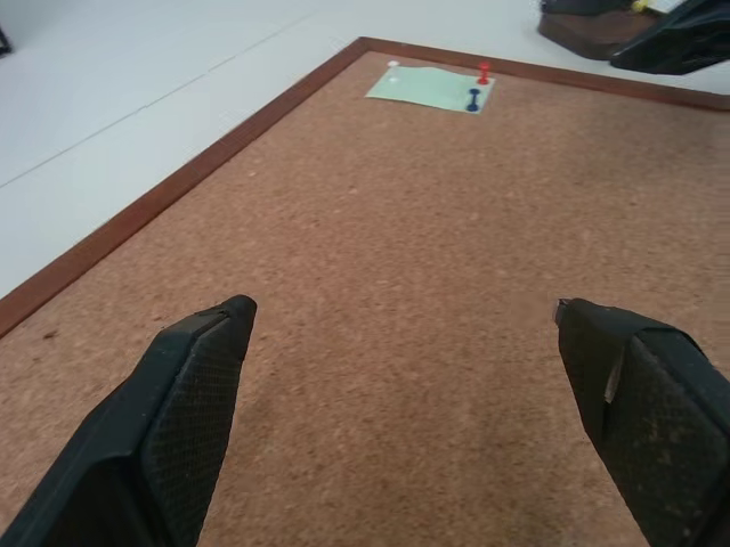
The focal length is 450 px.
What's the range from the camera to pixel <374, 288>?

179 millimeters

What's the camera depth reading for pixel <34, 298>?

184 millimeters

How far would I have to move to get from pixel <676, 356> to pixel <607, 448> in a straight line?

23 millimeters

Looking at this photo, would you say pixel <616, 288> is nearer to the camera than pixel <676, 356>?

no

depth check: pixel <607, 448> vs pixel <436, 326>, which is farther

pixel <436, 326>

